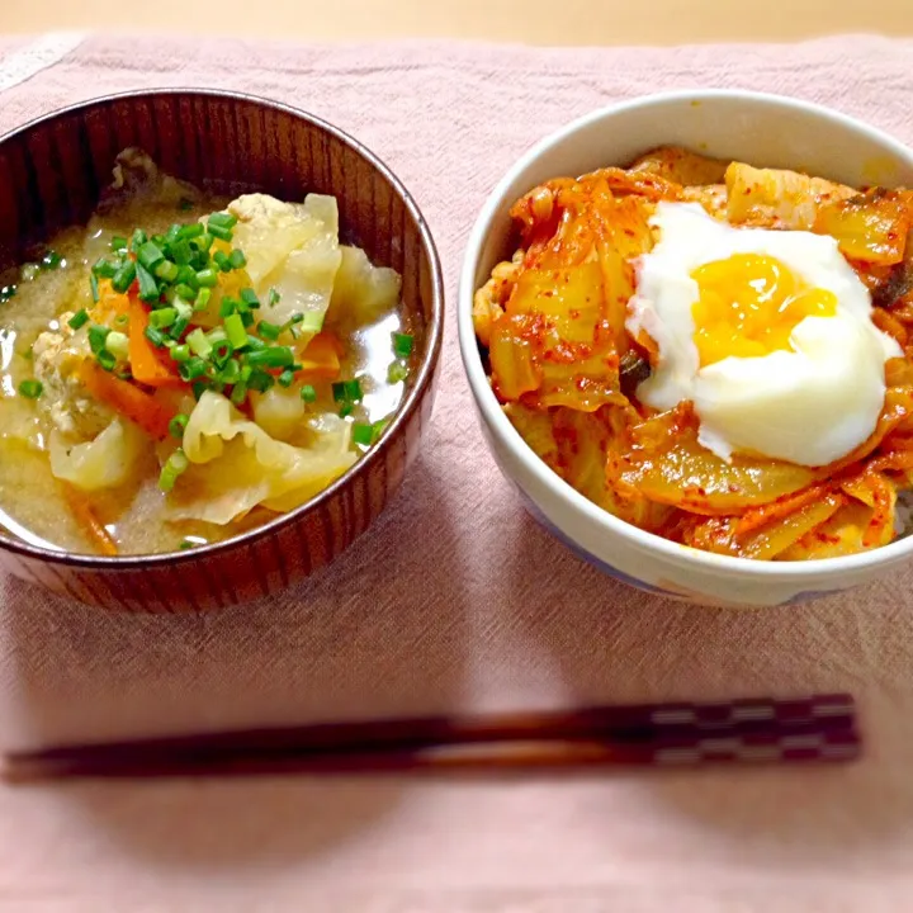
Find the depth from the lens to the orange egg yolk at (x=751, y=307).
about 41.4 cm

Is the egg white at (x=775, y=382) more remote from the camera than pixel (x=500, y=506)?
no

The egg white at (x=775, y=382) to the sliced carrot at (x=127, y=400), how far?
about 16.9 cm

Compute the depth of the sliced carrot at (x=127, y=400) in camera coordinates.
about 42.8 cm

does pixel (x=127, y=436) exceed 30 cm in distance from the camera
yes

